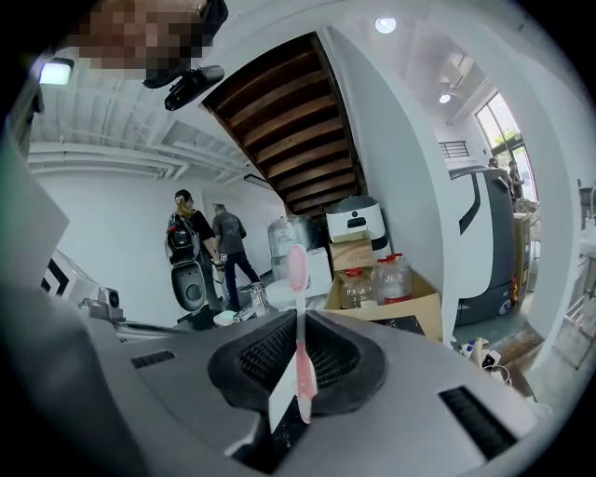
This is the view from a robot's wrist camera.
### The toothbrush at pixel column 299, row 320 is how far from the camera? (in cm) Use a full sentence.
The estimated depth of the toothbrush at pixel column 299, row 320 from the camera is 10.2 centimeters.

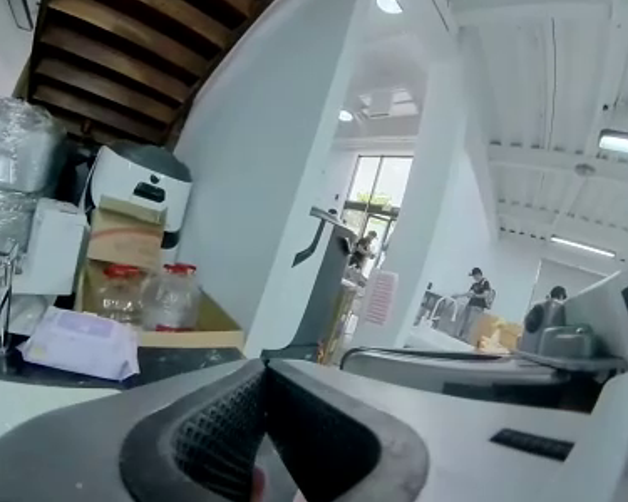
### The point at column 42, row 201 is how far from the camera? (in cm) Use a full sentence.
The estimated depth of the point at column 42, row 201 from the camera is 66.9 centimeters.

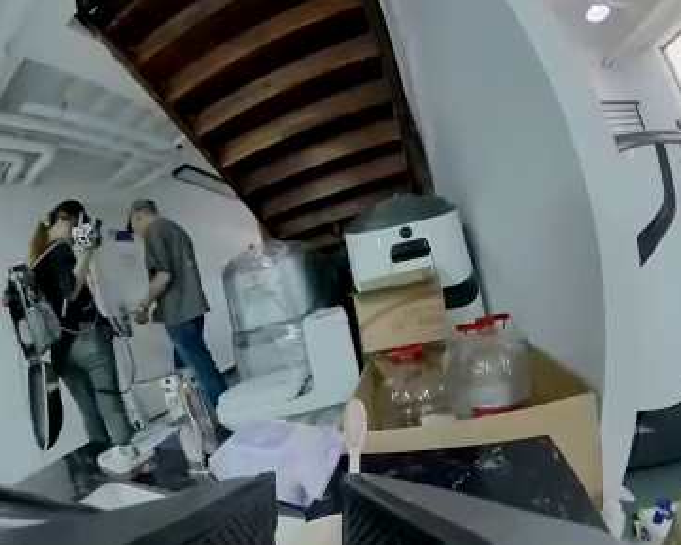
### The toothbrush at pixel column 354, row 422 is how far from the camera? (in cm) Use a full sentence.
The estimated depth of the toothbrush at pixel column 354, row 422 from the camera is 17.4 centimeters.

